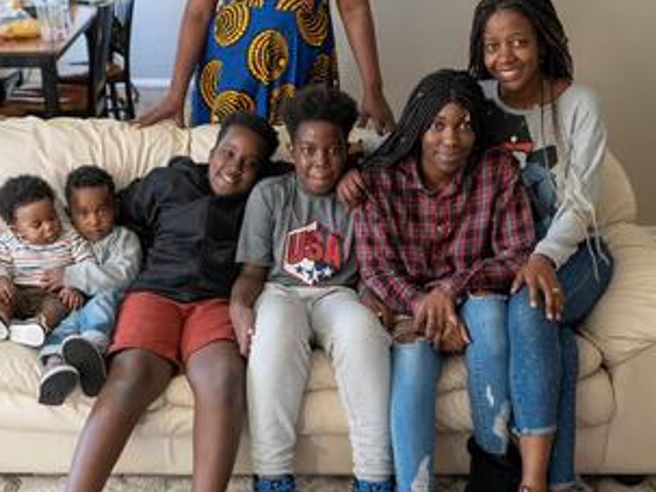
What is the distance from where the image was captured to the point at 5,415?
6.22 ft

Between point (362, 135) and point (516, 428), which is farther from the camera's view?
point (362, 135)

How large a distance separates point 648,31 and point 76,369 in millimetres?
2611

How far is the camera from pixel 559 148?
2.06 m

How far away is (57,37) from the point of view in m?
3.71

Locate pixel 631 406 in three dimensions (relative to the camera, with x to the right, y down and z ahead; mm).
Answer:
(716, 379, 2029)

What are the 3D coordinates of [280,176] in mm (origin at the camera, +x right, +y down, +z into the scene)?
(-121, -175, 2085)

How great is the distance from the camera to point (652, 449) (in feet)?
6.88

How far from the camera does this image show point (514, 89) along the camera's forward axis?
6.71 feet

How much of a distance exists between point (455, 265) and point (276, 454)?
0.61 m

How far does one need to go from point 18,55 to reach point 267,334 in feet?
7.10

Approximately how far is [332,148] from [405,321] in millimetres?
439

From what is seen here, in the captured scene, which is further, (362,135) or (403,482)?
(362,135)

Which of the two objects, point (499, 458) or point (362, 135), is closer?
point (499, 458)

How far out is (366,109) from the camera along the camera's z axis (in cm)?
241

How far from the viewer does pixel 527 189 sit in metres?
2.07

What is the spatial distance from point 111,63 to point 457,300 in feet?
10.9

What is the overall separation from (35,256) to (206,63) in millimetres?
772

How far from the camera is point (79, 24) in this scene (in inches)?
157

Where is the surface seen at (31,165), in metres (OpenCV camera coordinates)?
(-0.83, -0.22, 2.28)

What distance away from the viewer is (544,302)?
6.12 ft
